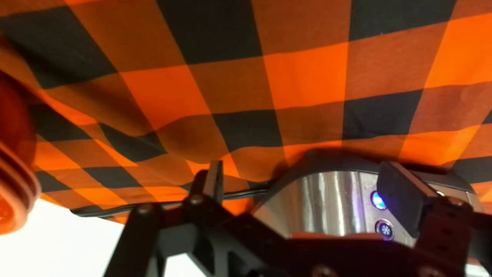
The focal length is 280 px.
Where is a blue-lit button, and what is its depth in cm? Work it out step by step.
Position in the image: (378, 200)
Edges: (371, 193), (382, 209)
Size in the image = √((382 - 371)² + (209 - 193)²) = 19 px
True size ≈ 1.1 cm
Distance = focal length × true size / size in the image = 280 × 1.1 / 19 = 16.2 cm
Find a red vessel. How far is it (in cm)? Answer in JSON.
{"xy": [15, 169], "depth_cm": 13.3}
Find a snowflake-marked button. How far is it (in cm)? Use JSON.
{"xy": [384, 230], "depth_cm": 16.4}
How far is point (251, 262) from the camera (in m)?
0.08
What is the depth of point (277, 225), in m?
0.21
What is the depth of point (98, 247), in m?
0.44
